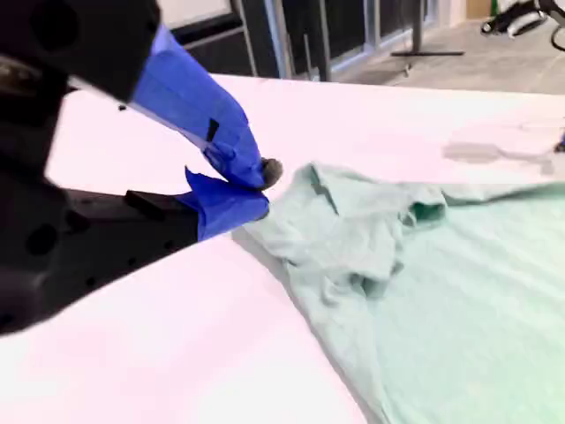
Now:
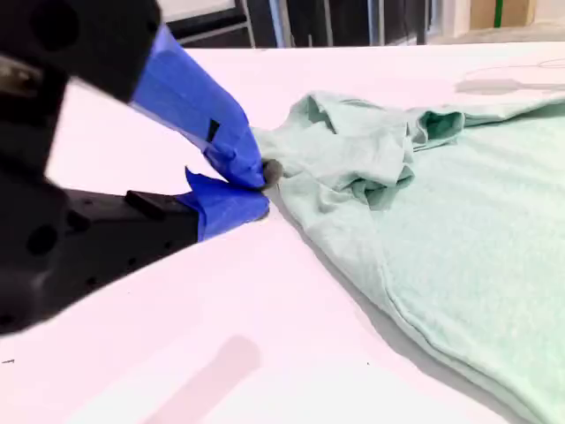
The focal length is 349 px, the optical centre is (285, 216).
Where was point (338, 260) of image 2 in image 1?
[341, 361]
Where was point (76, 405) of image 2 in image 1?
out of view
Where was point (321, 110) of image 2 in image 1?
[322, 184]
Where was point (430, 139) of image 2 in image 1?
[418, 222]
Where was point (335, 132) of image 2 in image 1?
[336, 212]
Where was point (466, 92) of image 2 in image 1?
[452, 158]
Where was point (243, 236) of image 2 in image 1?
[261, 324]
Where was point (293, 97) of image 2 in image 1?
[295, 150]
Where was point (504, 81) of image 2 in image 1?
[487, 146]
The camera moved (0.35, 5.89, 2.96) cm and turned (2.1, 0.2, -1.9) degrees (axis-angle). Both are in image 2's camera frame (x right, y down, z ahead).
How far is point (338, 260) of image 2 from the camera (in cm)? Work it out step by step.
Same point in image 1: (341, 361)
Lens distortion: small
Corrected for the turn = (341, 361) rotated by (-2.1, -0.2, 1.9) degrees = (336, 378)
Parallax in y = 378 − 260 = 118 px
Pixels from centre = 378 − 216 = 162 px
Depth = (focal length × move down − pixels from centre × move ahead) / parallax = (349 × 5.89 − 162 × 2.96) / 118 = (2055.61 − 479.52) / 118 = 1576.09 / 118 = 13.4 cm
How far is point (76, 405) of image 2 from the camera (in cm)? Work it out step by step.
Same point in image 1: out of view, so can't triangulate
Depth ≈ 11.0 cm
